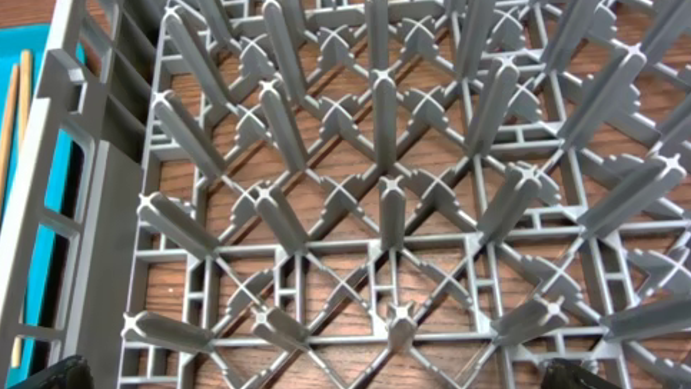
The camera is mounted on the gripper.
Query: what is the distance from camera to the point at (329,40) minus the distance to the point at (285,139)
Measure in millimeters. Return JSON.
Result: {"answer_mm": 50}
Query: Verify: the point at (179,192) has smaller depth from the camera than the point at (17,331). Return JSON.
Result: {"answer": false}
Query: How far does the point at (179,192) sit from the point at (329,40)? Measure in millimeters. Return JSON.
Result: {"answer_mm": 137}
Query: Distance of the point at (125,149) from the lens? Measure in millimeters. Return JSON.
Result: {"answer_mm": 284}
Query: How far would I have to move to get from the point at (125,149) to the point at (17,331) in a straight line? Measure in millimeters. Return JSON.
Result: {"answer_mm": 134}
